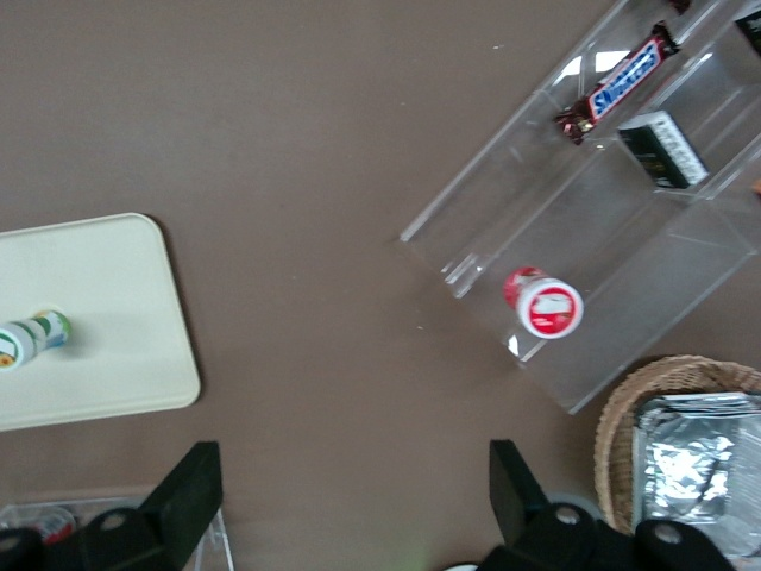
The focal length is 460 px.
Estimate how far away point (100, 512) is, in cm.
67.2
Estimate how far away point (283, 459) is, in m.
0.649
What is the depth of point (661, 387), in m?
0.568
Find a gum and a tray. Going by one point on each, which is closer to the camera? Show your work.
Gum: pixel (32, 339), depth ≈ 54.5 cm
Tray: pixel (120, 345), depth ≈ 61.3 cm
Compare the depths: 54.5 < 61.3
Closer to the camera: gum
